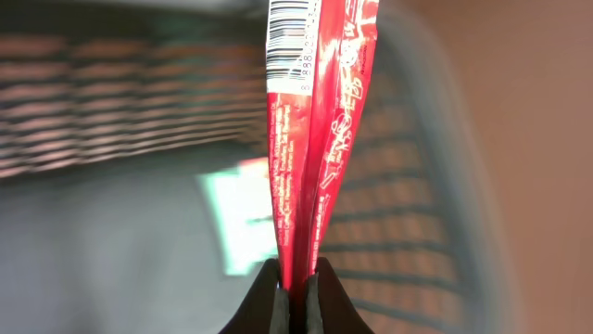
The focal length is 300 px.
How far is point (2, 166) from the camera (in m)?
0.235
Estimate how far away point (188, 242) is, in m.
0.347
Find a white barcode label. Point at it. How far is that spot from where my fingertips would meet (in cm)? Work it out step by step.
Where the fingertips would meet: pixel (294, 274), depth ≈ 9.5 cm
White barcode label: pixel (293, 15), depth ≈ 8.0 cm
Ahead = object depth − fingertip depth = 8.0 − 9.5 = -1.5 cm
Right of the fingertips ≈ 0.0 cm
Down from the fingertips ≈ -7.4 cm
Straight-line distance = √(ahead² + right² + down²) = √((-1.5)² + 0.0² + (-7.4)²) = 7.6 cm
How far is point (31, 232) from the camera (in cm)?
27.1
